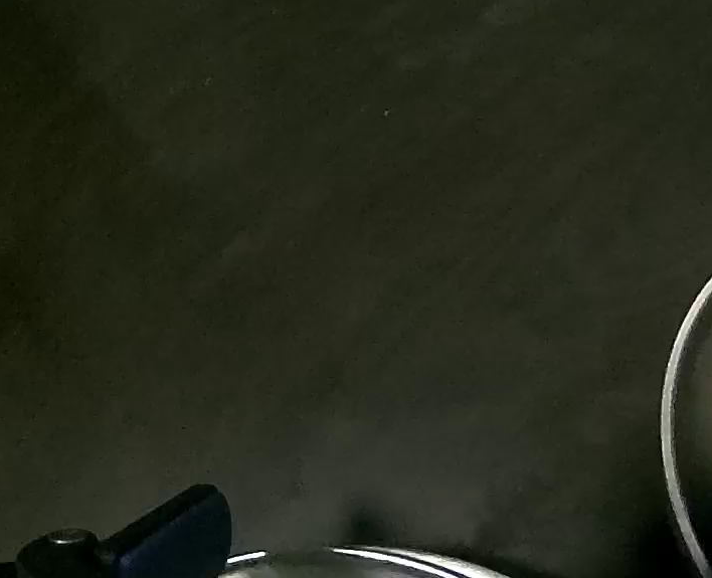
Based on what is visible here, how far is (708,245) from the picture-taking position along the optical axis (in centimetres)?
22.1

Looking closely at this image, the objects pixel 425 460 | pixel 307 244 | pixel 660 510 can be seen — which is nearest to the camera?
pixel 660 510

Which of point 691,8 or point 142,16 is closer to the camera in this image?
point 691,8

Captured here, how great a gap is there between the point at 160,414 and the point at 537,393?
0.121 m

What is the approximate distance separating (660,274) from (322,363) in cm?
11.0

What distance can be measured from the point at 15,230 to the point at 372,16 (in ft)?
0.613

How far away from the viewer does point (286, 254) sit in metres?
0.262

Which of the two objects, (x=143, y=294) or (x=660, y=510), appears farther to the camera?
(x=143, y=294)

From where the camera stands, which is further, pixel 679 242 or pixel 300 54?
pixel 300 54

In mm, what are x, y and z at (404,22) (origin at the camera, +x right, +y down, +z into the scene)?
(19, -118, 319)

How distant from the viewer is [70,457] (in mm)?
240

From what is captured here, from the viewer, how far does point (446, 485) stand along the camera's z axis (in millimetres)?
203

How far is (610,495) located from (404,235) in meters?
0.111

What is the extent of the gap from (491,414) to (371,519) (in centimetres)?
4.5

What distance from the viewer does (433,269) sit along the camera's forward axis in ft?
0.797

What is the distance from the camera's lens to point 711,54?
0.872 ft

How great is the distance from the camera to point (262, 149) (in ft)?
0.970

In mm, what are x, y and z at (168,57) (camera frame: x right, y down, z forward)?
(-95, -113, 351)

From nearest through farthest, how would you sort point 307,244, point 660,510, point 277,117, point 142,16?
1. point 660,510
2. point 307,244
3. point 277,117
4. point 142,16

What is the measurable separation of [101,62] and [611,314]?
28.9cm

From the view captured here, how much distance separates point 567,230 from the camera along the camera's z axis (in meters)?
0.238

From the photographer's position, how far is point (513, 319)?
0.740ft

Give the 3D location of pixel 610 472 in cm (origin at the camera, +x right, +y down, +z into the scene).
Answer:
(6.8, 5.0, 19.1)
